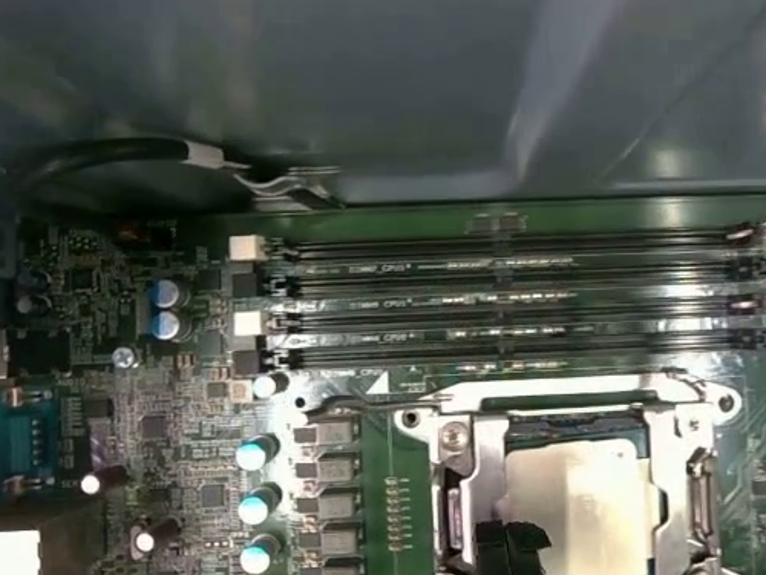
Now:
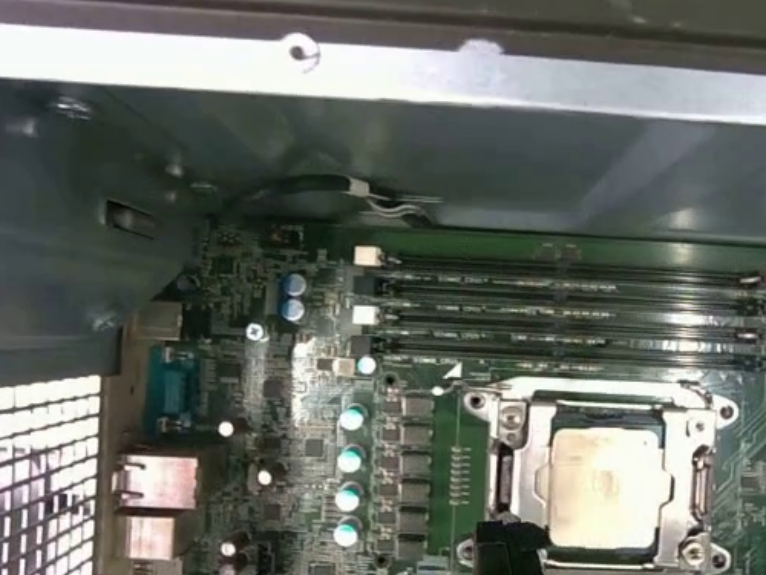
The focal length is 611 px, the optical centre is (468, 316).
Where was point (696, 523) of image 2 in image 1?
[700, 546]
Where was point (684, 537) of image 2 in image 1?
[687, 566]
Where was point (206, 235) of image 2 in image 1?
[51, 243]
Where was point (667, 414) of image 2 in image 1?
[649, 414]
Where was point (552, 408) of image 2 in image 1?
[503, 421]
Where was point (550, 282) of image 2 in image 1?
[490, 261]
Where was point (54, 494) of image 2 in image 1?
out of view
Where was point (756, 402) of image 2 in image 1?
[761, 387]
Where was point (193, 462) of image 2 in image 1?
[36, 535]
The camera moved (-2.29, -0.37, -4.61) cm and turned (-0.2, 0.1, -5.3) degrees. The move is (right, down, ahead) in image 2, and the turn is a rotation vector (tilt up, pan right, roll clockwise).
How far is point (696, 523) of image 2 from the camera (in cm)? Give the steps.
Same point in image 1: (700, 546)
Lens distortion: small
With the camera's turn undone = (700, 546) rotated by (0.2, -0.1, 5.3) degrees = (676, 564)
Disparity in y = 564 − 523 = 41 px
Pixels from centre = 564 − 316 = 248 px
Depth = (focal length × move down − pixels from centre × move ahead) ÷ disparity = (611 × (-0.37) − 248 × (-4.61)) ÷ 41 = (-226.07 − (-1143.28)) ÷ 41 = 917.21 ÷ 41 = 22.4 cm
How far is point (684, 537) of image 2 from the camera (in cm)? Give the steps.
Same point in image 1: (687, 566)
Lens distortion: small
With the camera's turn undone = (687, 566) rotated by (0.2, -0.1, 5.3) degrees = (662, 582)
Disparity in y = 582 − 537 = 45 px
Pixels from centre = 582 − 316 = 266 px
Depth = (focal length × move down − pixels from centre × move ahead) ÷ disparity = (611 × (-0.37) − 266 × (-4.61)) ÷ 45 = (-226.07 − (-1226.26)) ÷ 45 = 1000.19 ÷ 45 = 22.2 cm
